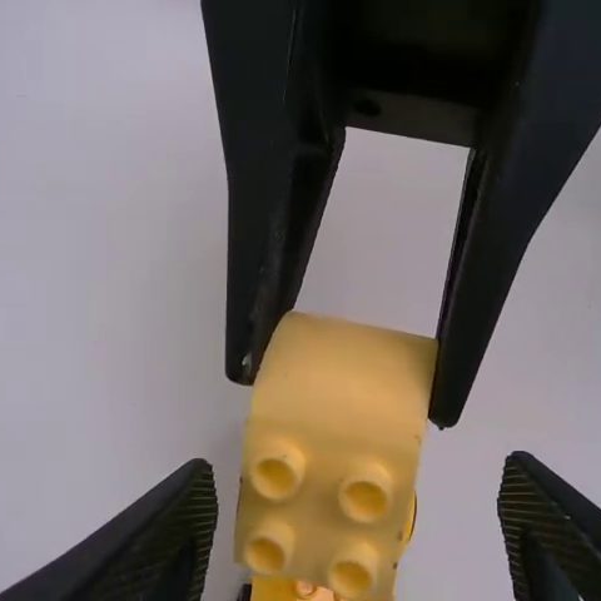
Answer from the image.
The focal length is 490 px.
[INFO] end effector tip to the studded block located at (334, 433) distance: 1.9 cm.
